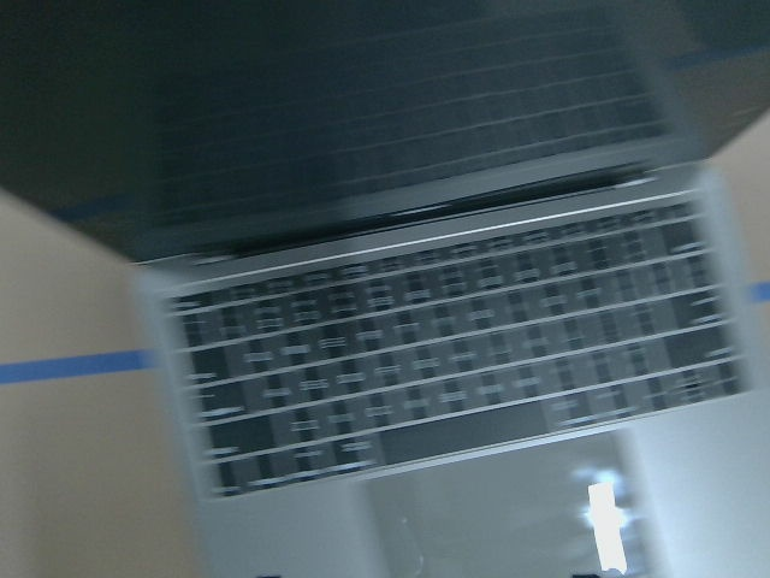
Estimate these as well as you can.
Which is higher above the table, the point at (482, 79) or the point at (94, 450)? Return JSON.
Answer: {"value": "point at (482, 79)"}
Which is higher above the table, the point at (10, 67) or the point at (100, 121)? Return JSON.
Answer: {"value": "point at (10, 67)"}
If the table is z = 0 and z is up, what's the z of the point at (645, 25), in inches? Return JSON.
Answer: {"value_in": 5.8}
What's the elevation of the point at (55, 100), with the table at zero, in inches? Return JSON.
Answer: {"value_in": 5.9}
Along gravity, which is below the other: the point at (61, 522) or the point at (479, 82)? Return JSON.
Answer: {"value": "point at (61, 522)"}
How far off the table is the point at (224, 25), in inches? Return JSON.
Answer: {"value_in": 6.6}
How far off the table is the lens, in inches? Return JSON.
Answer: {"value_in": 11.3}
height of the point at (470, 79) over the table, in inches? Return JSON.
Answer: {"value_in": 5.2}
